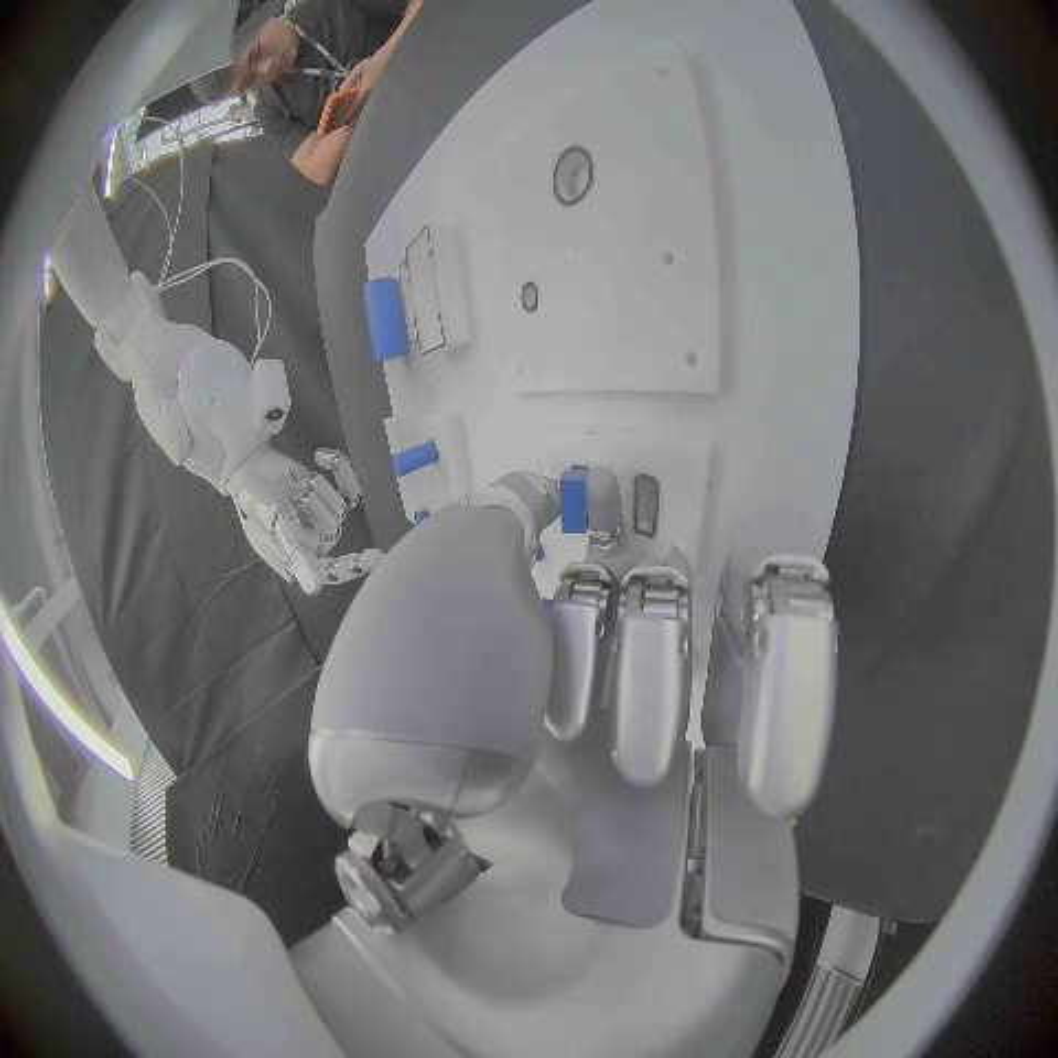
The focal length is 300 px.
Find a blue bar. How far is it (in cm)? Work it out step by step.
Pixel: (384, 303)
Opposite edges: (379, 278), (391, 359)
Span in the image = √((391 - 379)² + (359 - 278)²) = 82 px
True span ≈ 6.2 cm
Distance = focal length · true span / span in the image = 300 · 6.2 / 82 = 22.7 cm
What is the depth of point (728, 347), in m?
0.087
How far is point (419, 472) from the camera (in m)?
0.276
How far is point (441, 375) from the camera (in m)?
0.219
